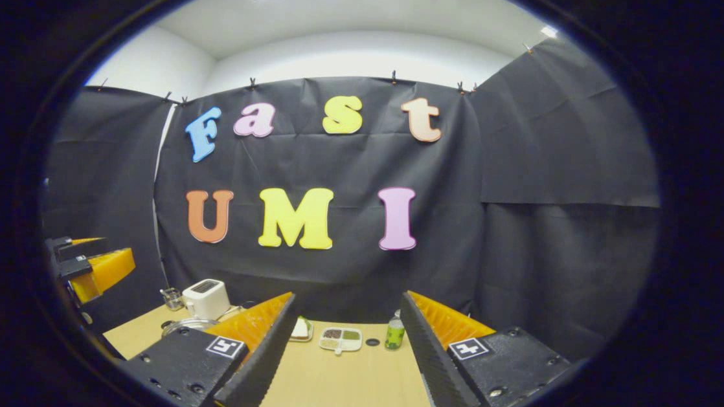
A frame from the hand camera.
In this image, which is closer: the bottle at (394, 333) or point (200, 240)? the bottle at (394, 333)
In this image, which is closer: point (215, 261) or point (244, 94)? point (215, 261)
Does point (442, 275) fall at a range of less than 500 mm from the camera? no
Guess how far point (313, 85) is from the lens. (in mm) about 1002 mm
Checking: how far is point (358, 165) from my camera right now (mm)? about 971 mm
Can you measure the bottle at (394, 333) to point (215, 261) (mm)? about 861 mm
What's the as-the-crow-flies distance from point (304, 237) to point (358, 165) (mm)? about 459 mm
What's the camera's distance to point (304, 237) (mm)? about 929 mm
